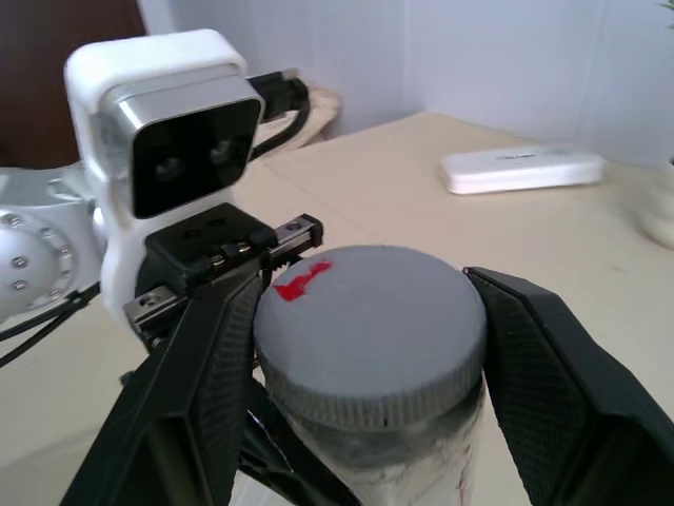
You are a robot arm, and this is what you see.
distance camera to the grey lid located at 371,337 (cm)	8.1
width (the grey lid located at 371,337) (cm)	4.6
